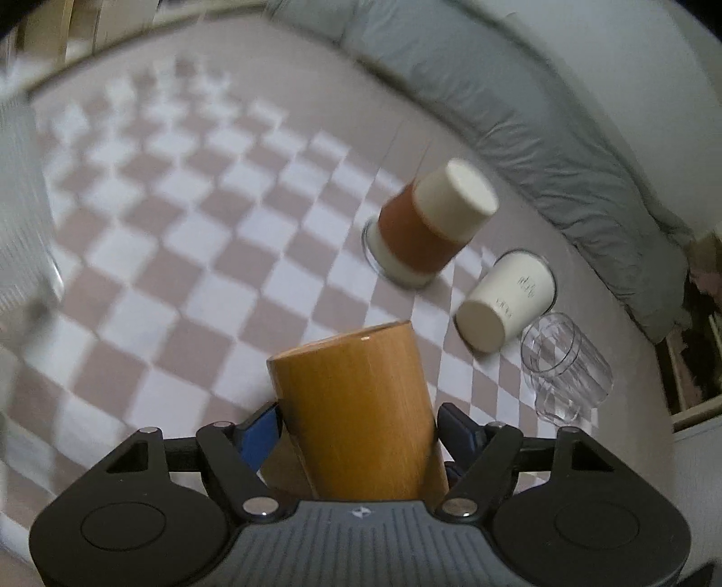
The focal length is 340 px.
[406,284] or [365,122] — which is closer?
[406,284]

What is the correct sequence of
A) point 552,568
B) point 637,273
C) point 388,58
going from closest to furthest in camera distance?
point 552,568, point 388,58, point 637,273

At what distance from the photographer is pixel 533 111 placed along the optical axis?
719mm

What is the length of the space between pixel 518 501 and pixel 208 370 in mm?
180

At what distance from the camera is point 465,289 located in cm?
35.0

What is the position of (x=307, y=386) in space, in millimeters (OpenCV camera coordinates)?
(-20, 20, 122)

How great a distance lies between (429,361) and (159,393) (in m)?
0.21

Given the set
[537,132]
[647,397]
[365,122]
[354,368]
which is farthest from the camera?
[647,397]

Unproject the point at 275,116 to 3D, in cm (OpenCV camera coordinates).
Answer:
(-9.4, -23.1, 30.2)

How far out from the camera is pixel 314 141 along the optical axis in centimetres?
31.7

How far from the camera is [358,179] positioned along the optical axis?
32.9cm

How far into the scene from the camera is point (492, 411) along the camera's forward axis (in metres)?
0.30

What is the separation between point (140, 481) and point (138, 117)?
31.8 centimetres

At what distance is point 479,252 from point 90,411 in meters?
0.42

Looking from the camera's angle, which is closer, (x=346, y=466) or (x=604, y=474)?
(x=604, y=474)

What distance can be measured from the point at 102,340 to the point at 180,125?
21.2 cm

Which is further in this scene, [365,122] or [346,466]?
[365,122]

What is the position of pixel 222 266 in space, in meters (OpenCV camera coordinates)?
(-0.096, -0.045, 0.216)

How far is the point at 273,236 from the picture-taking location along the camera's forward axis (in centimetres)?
24.8

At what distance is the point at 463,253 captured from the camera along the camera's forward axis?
14.80 inches

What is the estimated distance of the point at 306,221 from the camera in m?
0.27

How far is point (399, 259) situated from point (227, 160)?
0.18m

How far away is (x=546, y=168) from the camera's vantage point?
788mm
